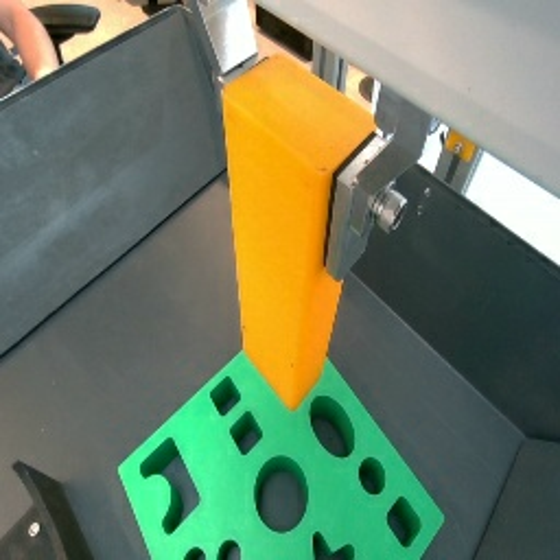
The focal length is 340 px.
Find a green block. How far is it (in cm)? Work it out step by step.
Location: (320, 480)
Opposite edges: (130, 456), (399, 456)
Span in pixels = 399 − 130 = 269 px
Actual span ≈ 27.3 cm
Distance from the camera = focal length × actual span ÷ span in pixels = 340 × 27.3 ÷ 269 = 34.5 cm
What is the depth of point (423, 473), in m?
0.38
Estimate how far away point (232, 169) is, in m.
0.14
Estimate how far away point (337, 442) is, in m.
0.39
